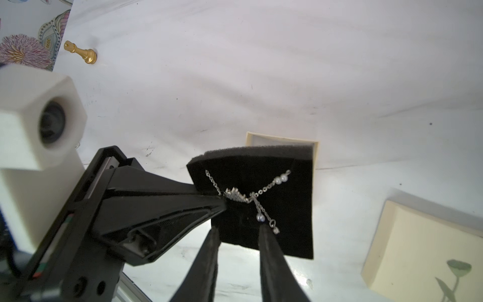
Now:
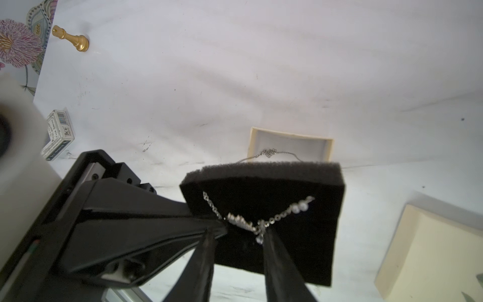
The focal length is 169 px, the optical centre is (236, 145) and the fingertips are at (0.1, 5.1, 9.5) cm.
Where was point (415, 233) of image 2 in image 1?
[394, 226]
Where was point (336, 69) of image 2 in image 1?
[321, 80]
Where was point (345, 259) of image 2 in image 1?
[334, 253]
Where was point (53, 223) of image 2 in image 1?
[83, 201]
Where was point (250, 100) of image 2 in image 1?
[245, 108]
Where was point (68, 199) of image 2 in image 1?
[91, 184]
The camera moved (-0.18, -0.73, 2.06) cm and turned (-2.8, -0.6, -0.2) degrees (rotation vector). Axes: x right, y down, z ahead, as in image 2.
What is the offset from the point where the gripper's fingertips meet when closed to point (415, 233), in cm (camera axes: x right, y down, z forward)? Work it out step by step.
In image 1: (394, 226)
Lens distortion: small
Corrected for the turn = (394, 226) rotated by (2.8, 0.6, 0.2) degrees = (394, 217)
Disparity in x = 394 - 415 = -21 px
Pixels from centre = 394 - 236 = 158 px
Depth = (focal length × move right - pixels from centre × move ahead) / disparity = (169 × (-0.18) - 158 × 2.06) / (-21) = (-30.42 - 325.48) / (-21) = -355.9 / (-21) = 16.9 cm
Right of the camera ≈ 17.9 cm
Down from the camera ≈ 8.2 cm
From the fingertips = (right, down, depth) - fingertips = (17.9, 8.2, 16.9) - (0.1, 5.1, 9.5) = (17.8, 3.1, 7.4) cm
Would the fingertips close on that exact spot? no
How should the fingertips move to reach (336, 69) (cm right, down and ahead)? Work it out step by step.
In image 1: (321, 80)
Lens distortion: small, but non-square pixels can throw off triangulation
Depth by eye ≈ 19.9 cm
Right of the camera ≈ 11.9 cm
Down from the camera ≈ -8.3 cm
From the fingertips = (right, down, depth) - fingertips = (11.9, -8.3, 19.9) - (0.1, 5.1, 9.5) = (11.8, -13.4, 10.4) cm
Would the fingertips close on that exact spot? no
